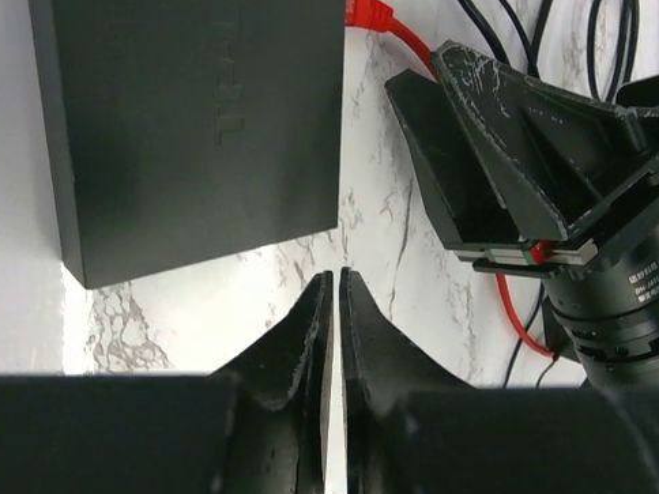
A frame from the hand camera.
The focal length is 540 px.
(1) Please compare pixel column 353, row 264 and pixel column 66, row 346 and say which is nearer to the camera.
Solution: Pixel column 66, row 346 is nearer the lens.
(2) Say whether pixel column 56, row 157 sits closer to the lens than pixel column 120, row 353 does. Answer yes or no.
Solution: yes
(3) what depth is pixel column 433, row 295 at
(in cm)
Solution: Its depth is about 32.6 centimetres.
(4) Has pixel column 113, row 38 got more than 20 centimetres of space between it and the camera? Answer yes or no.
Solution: no
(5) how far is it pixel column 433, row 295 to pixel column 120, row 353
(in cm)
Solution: Around 18.9 centimetres, point to point.
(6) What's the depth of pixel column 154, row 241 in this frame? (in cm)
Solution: The depth is 16.9 centimetres.
